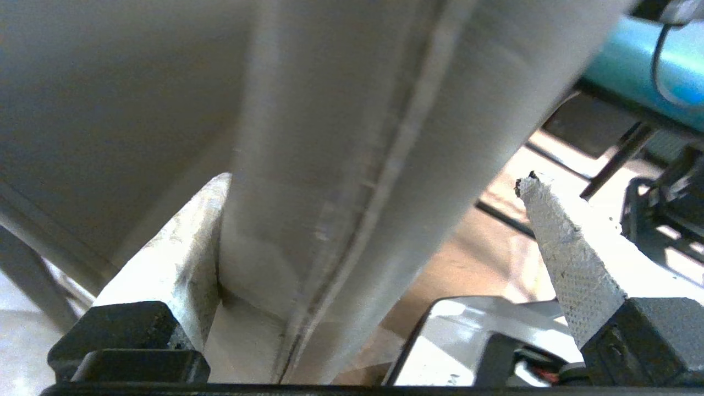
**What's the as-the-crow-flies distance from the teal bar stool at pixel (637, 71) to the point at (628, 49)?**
approximately 3.7 cm

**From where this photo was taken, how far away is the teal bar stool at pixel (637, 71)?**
approximately 54.2 cm

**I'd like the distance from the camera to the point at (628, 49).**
approximately 54.4 cm

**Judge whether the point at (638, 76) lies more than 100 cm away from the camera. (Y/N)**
N

